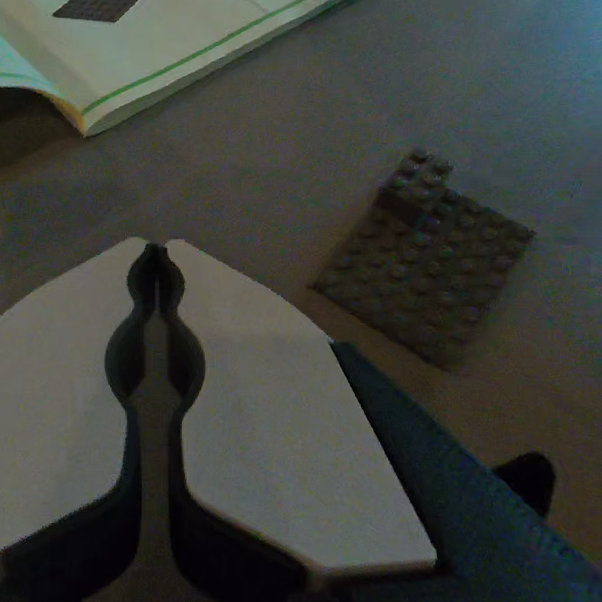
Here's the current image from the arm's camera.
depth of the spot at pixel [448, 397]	190mm.
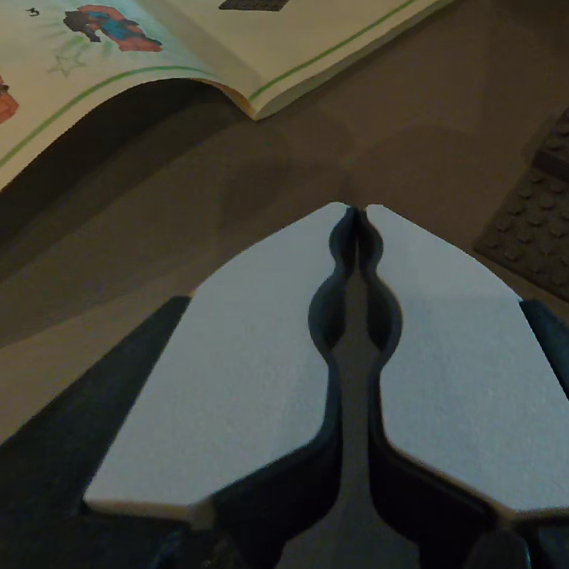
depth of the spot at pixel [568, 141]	179mm.
